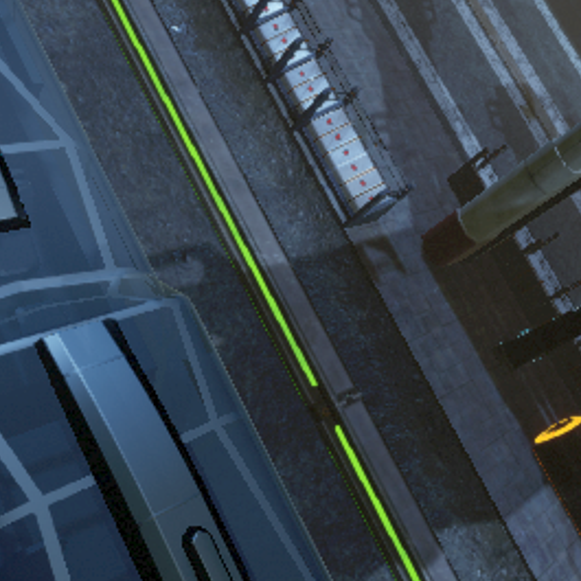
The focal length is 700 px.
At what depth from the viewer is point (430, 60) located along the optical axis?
744 inches

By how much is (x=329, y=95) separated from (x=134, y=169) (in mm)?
4317

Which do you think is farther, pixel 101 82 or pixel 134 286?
pixel 101 82

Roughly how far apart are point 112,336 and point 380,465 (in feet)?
28.0

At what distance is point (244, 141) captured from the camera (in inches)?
585

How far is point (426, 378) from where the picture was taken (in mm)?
13457

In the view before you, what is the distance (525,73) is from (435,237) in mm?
9762

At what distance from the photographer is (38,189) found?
736cm

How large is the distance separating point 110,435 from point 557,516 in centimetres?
1188

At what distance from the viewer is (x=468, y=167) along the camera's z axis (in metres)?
16.3

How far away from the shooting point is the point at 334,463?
12.8 metres

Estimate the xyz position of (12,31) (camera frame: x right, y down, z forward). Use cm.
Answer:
(-261, -242, 684)

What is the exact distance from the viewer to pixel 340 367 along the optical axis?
12926 mm

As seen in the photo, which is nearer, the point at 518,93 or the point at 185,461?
the point at 185,461

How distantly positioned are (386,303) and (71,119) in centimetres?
686

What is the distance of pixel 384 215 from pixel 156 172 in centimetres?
481

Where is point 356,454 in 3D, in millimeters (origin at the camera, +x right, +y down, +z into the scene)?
(1197, 2970, 12375)

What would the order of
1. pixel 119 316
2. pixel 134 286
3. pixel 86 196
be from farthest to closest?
pixel 134 286, pixel 86 196, pixel 119 316

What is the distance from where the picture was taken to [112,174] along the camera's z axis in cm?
1312

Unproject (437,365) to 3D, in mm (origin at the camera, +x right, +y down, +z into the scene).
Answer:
(2941, 1514, 13790)

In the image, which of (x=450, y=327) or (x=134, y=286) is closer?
(x=134, y=286)

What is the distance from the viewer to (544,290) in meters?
15.6

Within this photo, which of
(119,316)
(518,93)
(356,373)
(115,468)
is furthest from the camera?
(518,93)
